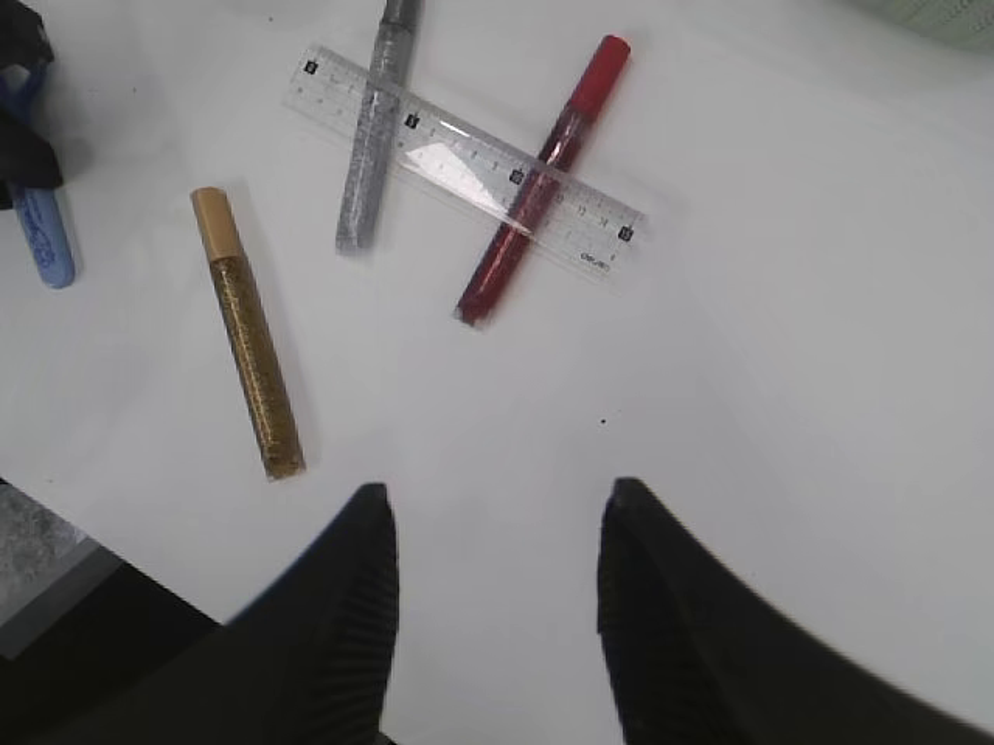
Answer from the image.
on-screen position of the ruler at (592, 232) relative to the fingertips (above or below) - above
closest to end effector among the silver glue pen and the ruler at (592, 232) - the ruler
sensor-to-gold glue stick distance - 13 in
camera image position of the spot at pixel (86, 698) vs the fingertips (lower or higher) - lower
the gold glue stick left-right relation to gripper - left
